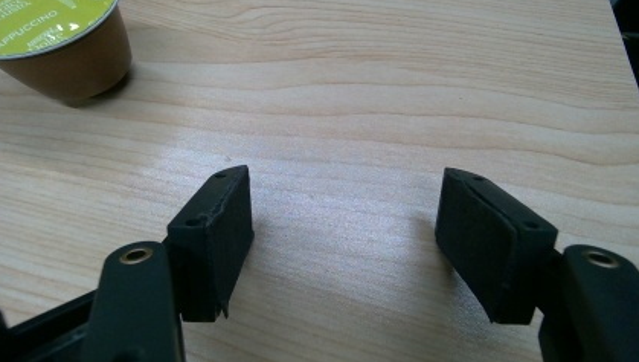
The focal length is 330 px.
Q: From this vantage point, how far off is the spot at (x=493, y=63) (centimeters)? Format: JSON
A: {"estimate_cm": 14.5}
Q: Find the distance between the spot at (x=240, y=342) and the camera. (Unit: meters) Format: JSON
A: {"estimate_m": 0.091}
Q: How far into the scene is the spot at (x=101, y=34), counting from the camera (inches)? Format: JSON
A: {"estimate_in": 4.1}
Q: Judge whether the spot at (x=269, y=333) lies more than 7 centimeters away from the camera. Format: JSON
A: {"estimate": true}
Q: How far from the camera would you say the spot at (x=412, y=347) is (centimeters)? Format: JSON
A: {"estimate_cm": 9.1}
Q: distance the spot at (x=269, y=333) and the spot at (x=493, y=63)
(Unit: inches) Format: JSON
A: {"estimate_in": 5.6}
